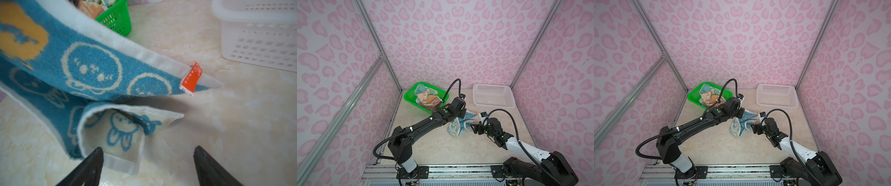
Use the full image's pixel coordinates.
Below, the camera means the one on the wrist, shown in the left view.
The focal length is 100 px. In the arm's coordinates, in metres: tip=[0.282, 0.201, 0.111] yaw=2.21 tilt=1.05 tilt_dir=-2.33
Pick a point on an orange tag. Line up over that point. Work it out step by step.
Orange tag: at (191, 78)
Spot straight below the gripper: (163, 157)
Error right in the image ≈ 0.050 m
Error up in the image ≈ 0.057 m
Image right, in the arm's axes = (cos(yaw), sin(yaw)) = (cos(2.21), sin(2.21)) = (-0.597, 0.803)
Image up, in the arm's axes = (-sin(yaw), cos(yaw)) = (-0.803, -0.597)
Move = error right × image right + error up × image up = 0.050 × (-0.597, 0.803) + 0.057 × (-0.803, -0.597) = (-0.076, 0.006) m
Target = tip + move = (0.282, 0.201) + (-0.076, 0.006) = (0.206, 0.207) m
Distance to move = √((-0.076)² + 0.006²) = 0.076 m
Lined up to begin with (within 0.02 m)? 0.076 ≥ 0.02, so no
